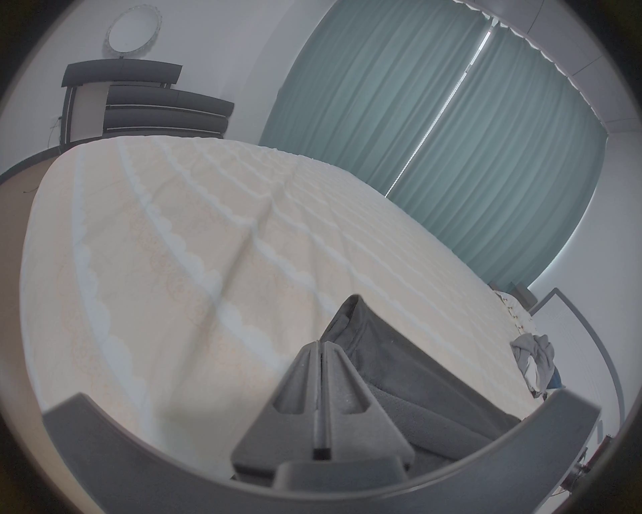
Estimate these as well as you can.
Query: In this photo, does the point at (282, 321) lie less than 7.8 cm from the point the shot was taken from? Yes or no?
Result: No
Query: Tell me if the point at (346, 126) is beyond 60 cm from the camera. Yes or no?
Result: Yes
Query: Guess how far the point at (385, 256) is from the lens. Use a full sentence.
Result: From the lens, the point at (385, 256) is about 31.4 cm away.
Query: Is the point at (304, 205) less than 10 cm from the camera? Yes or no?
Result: No
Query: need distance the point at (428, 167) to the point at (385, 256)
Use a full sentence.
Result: distance from the point at (428, 167) to the point at (385, 256) is roughly 136.9 cm
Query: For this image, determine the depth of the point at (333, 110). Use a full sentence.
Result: From where the picture was taken, the point at (333, 110) is about 137.2 cm away.
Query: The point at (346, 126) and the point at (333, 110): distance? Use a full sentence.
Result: A string stretched from the point at (346, 126) to the point at (333, 110) would measure 23.0 cm.
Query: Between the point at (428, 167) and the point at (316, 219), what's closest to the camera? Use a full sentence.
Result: Of the two, the point at (428, 167) and the point at (316, 219), the one nearest the camera is the point at (316, 219).
